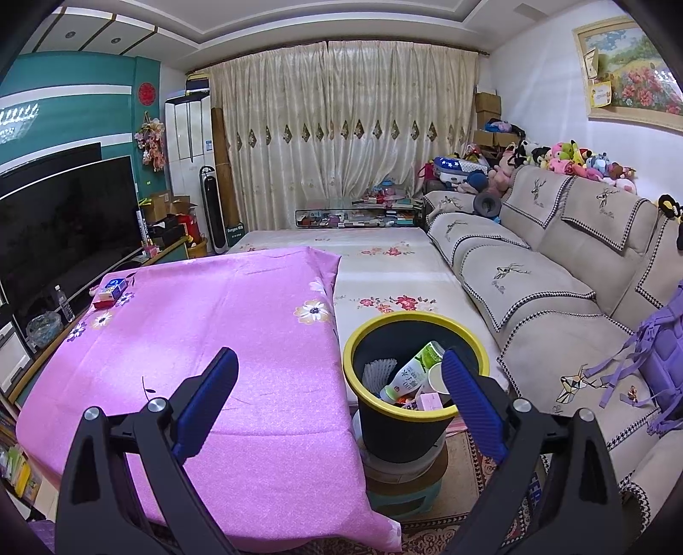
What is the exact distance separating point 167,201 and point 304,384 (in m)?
2.431

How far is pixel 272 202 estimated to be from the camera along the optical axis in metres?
2.921

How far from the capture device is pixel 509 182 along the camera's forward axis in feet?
5.859

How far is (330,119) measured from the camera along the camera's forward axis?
2.486 meters

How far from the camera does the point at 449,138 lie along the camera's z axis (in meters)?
2.413

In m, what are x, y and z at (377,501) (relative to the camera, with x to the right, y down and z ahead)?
(0.092, 0.538, 0.461)

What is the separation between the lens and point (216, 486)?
0.565 feet

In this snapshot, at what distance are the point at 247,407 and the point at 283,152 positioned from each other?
9.607 feet

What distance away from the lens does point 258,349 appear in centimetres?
35.0

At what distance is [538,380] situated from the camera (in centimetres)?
60.6

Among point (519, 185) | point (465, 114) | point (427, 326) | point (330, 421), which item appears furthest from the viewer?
point (465, 114)

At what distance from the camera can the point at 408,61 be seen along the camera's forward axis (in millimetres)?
2025

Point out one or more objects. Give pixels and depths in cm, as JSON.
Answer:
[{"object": "sofa", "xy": [555, 308], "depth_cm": 75.4}, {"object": "table", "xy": [256, 325], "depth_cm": 40.0}]

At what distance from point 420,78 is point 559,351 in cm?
284.6

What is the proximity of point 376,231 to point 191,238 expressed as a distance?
1824 mm

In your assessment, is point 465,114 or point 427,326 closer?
point 427,326

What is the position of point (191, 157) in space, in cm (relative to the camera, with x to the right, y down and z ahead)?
(-154.6, -127.2, 220.8)

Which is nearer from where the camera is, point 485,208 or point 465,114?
point 485,208
